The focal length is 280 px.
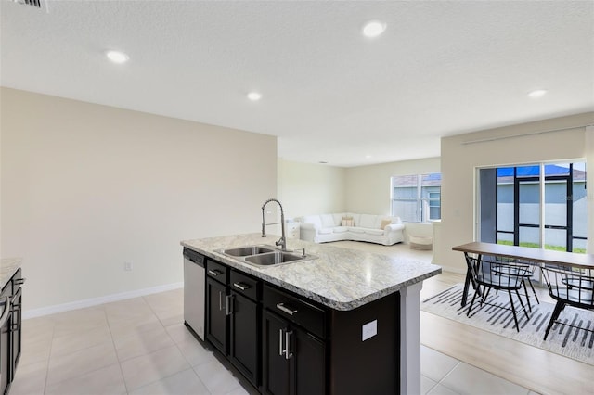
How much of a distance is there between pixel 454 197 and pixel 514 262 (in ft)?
5.23

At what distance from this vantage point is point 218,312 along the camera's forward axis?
7.44ft

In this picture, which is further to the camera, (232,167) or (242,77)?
(232,167)

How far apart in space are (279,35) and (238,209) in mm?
3229

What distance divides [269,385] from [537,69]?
341 cm

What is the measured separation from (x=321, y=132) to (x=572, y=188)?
153 inches

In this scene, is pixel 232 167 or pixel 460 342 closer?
pixel 460 342

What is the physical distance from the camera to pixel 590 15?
1795 mm

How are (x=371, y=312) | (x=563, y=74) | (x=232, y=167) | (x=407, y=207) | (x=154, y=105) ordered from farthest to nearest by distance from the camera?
(x=407, y=207) → (x=232, y=167) → (x=154, y=105) → (x=563, y=74) → (x=371, y=312)

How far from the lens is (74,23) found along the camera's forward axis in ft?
6.33

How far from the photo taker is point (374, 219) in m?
8.89

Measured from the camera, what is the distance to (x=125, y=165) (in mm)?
3729

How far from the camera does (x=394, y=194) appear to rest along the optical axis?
8.91 metres

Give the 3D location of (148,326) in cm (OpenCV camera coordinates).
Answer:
(-156, 136, 291)

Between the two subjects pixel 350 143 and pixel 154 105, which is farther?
pixel 350 143

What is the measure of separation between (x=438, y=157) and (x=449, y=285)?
14.4 feet

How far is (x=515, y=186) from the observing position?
15.3 feet

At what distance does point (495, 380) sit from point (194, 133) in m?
4.51

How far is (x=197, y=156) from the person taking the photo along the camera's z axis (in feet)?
14.3

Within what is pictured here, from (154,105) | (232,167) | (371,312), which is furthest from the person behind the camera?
(232,167)

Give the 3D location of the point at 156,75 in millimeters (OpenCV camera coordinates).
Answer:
(-1377, -1196, 2721)

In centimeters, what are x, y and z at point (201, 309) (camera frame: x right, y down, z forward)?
(-87, 102, 253)

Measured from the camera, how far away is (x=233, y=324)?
2.08 m
